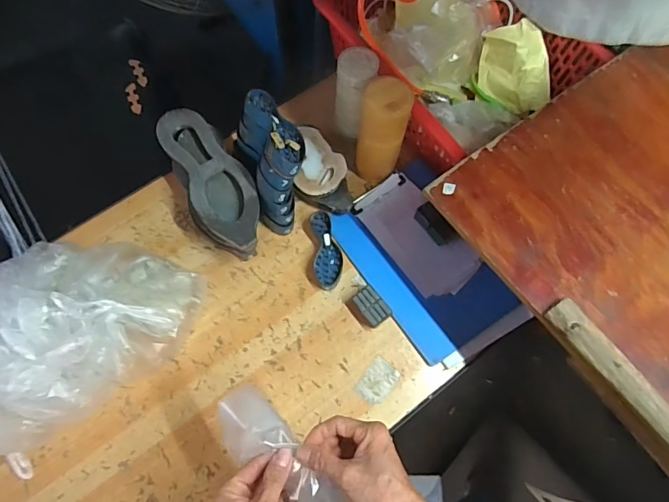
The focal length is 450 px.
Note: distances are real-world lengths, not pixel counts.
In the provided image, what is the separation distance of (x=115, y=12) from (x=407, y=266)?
4.927ft

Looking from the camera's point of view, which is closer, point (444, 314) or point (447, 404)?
point (444, 314)

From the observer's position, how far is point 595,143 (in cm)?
64.8

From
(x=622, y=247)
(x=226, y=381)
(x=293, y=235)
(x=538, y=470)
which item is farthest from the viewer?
(x=538, y=470)

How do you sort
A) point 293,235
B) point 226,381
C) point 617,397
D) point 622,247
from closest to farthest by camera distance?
1. point 617,397
2. point 622,247
3. point 226,381
4. point 293,235

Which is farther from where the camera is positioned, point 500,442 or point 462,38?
point 500,442

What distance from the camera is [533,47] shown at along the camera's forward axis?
0.815m

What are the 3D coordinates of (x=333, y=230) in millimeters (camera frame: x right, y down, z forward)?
(-2, -38, 811)

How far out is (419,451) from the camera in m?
1.398

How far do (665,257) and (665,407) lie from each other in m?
0.192

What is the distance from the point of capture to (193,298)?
2.450 feet

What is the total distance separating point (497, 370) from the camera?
1411 millimetres

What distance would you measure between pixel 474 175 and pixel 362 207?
0.255 meters

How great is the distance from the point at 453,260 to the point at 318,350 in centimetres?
27.9

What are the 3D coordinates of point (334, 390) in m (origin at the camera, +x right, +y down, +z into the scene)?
(0.000, 0.225, 0.723)

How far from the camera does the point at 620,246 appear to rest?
0.580 meters

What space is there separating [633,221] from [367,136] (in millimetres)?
397

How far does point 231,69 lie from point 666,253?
177.9 cm

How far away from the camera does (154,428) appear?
2.293ft

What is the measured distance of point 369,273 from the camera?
793 millimetres

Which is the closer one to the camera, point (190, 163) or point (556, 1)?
point (556, 1)

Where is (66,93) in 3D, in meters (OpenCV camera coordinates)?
(-0.923, -0.541, 1.526)

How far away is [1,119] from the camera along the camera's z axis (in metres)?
1.474
